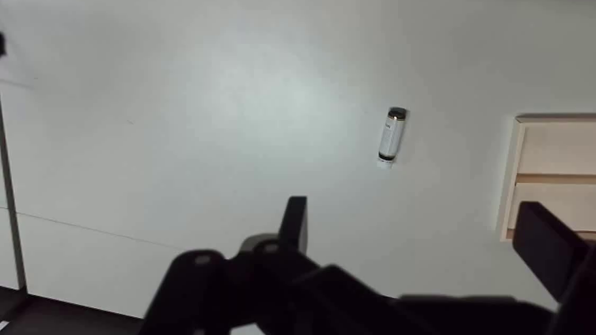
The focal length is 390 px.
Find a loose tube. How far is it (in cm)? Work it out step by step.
Pixel: (393, 135)
Opposite edges: (385, 162), (399, 107)
Size in the image = √((399 − 385)² + (162 − 107)²) = 57 px
Physical size ≈ 7.9 cm
Depth = focal length × physical size / size in the image = 390 × 7.9 / 57 = 54.1 cm
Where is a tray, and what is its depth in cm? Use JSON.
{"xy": [592, 151], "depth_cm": 53.0}
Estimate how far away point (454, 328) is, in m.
0.086
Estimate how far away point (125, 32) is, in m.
0.509
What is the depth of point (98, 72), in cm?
53.3
